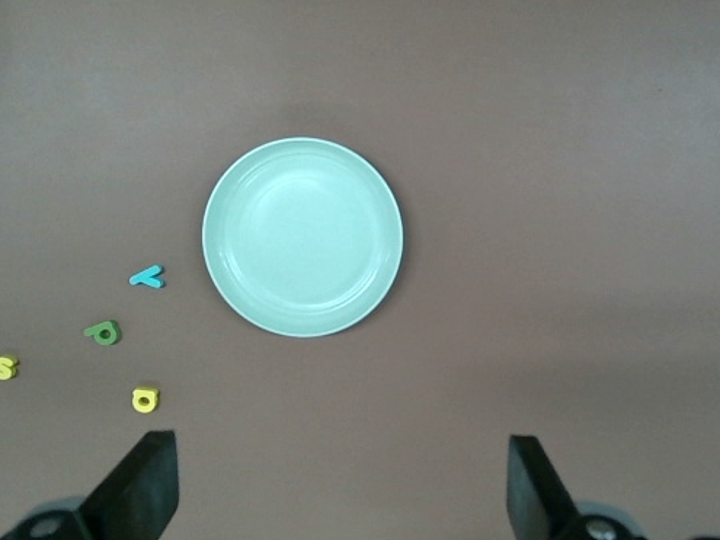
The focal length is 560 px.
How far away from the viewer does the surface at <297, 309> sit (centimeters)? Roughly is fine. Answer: 59 centimeters
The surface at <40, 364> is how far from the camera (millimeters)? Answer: 621 millimeters
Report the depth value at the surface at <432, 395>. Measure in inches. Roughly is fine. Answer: 24 inches
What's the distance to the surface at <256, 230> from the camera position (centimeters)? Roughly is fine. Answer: 58 centimeters
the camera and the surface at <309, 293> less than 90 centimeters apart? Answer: yes
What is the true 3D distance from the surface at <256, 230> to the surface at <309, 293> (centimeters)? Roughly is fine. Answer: 8 centimeters
